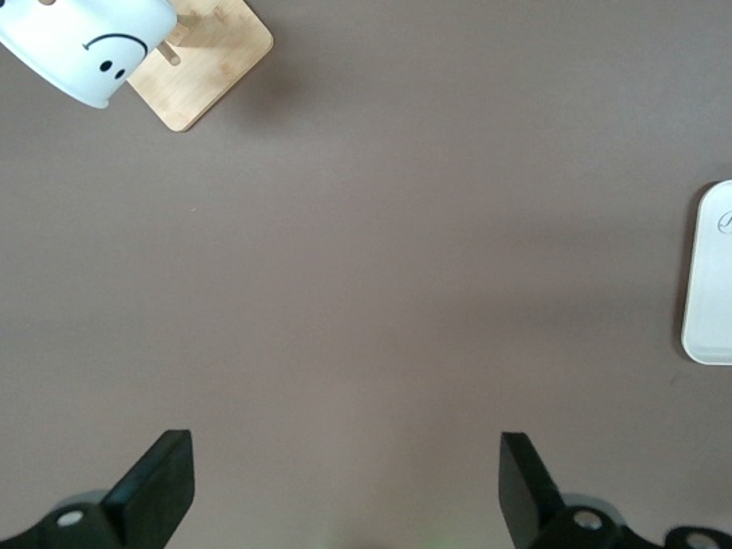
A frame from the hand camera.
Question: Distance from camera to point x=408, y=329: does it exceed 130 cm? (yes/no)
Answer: no

